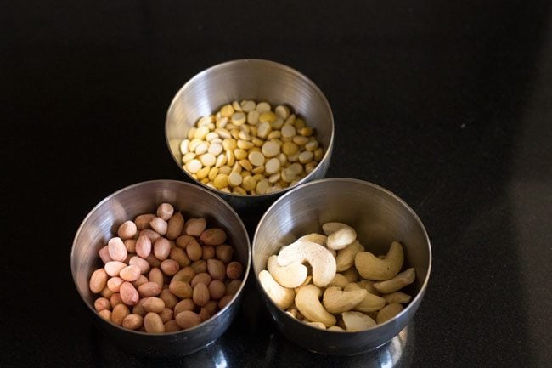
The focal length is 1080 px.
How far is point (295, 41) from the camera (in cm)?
65.7
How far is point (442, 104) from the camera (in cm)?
62.2
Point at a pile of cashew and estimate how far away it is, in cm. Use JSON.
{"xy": [337, 280], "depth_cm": 52.9}
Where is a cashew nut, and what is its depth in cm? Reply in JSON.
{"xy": [311, 257], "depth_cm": 52.6}
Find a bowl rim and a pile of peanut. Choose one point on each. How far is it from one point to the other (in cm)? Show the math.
Bowl rim: pixel (188, 186), depth ≈ 53.5 cm
Pile of peanut: pixel (164, 273), depth ≈ 53.3 cm
Offset in the image plane ≈ 4.5 cm
Depth offset = 53.5 − 53.3 = 0.2 cm
Distance = √(offset in the image plane² + depth offset²) = √(4.5² + 0.2²) = 4.5 cm
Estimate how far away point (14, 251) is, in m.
0.559
